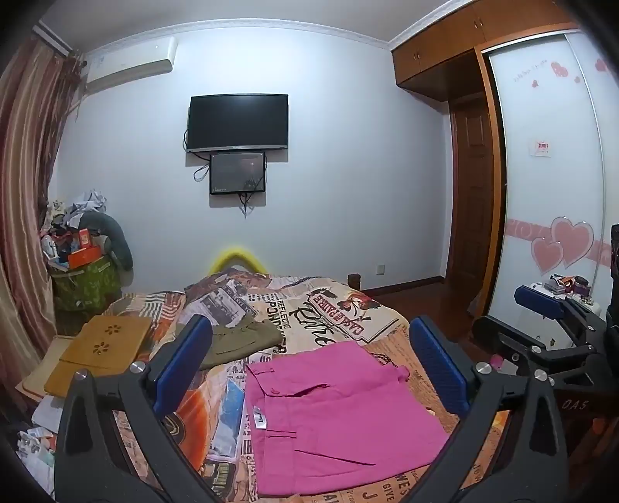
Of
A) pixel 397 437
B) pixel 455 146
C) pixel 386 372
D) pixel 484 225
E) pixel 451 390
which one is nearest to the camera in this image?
pixel 451 390

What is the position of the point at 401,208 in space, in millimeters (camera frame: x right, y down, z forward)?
(853, -388, 2093)

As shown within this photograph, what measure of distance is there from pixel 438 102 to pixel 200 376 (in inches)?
117.60

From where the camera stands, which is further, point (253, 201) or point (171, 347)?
point (253, 201)

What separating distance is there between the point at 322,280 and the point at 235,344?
496 millimetres

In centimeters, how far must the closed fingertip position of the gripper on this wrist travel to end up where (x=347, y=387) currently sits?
39.0

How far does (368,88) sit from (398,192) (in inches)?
39.80

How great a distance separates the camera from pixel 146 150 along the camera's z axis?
1.346 meters

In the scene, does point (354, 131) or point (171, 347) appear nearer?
point (171, 347)

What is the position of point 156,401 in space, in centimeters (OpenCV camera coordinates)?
(-5.6, 5.5, 5.9)

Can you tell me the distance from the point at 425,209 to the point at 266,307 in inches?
77.80

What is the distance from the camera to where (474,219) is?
6.261 feet

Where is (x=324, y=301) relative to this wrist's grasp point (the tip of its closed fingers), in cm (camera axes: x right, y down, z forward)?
(5.3, 15.7, 74.1)

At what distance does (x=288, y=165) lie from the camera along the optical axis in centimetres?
170.1

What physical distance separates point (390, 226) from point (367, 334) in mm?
1586

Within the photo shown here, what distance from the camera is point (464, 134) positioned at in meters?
1.847

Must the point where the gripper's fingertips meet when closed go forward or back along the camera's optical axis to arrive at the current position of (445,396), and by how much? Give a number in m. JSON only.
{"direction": "back", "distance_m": 0.056}

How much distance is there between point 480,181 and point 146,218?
2896 millimetres

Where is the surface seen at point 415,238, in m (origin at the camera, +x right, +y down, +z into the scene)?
(1.050, -0.117, 2.225)

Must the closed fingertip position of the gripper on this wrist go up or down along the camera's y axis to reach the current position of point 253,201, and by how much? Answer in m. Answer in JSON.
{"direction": "up", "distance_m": 0.390}

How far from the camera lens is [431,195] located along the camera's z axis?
85.79 inches

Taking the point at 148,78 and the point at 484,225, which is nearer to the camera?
the point at 148,78

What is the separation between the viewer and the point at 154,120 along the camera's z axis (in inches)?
51.38

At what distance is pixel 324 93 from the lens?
1.636m

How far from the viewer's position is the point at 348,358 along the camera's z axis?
0.568m

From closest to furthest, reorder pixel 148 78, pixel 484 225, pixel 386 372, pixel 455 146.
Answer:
pixel 386 372 < pixel 148 78 < pixel 484 225 < pixel 455 146

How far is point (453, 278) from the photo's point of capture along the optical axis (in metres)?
2.220
